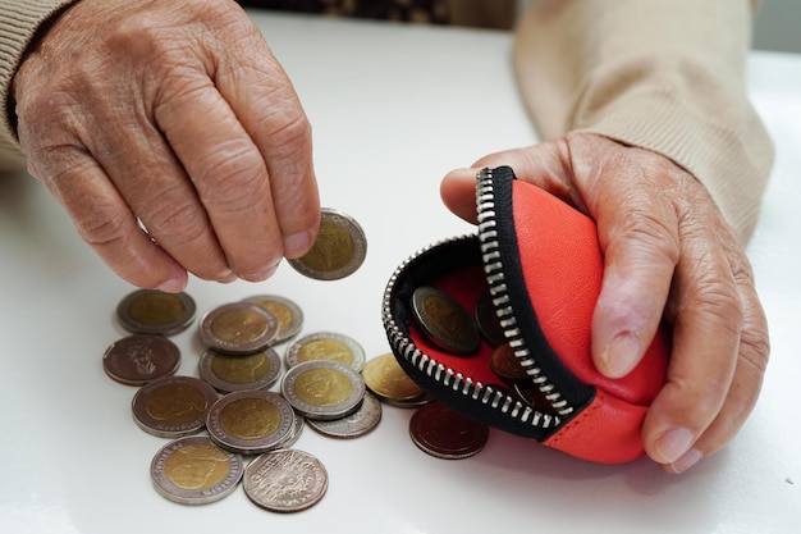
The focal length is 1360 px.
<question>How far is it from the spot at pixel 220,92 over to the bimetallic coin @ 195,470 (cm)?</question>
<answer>10.7 centimeters.</answer>
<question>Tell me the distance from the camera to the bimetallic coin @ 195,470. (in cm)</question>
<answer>37.8 centimeters.</answer>
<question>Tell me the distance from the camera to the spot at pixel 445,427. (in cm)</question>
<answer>40.3 centimeters.</answer>
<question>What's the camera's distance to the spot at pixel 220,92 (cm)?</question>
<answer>38.7 centimeters.</answer>
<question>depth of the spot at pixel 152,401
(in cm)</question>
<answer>40.2 centimeters.</answer>
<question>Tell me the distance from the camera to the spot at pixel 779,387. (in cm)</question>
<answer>43.4 centimeters.</answer>
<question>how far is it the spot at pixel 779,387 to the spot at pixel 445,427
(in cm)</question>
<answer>11.2 centimeters.</answer>
